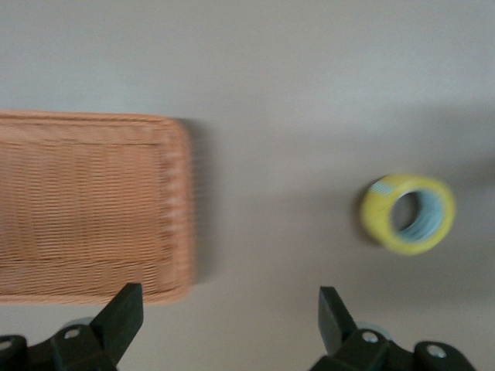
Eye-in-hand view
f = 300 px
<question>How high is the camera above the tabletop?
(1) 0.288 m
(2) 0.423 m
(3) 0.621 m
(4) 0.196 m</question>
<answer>2</answer>
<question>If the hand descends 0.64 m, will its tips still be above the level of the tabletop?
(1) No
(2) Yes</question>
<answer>1</answer>
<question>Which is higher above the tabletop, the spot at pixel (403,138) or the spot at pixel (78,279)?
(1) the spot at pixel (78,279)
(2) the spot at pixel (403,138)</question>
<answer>1</answer>
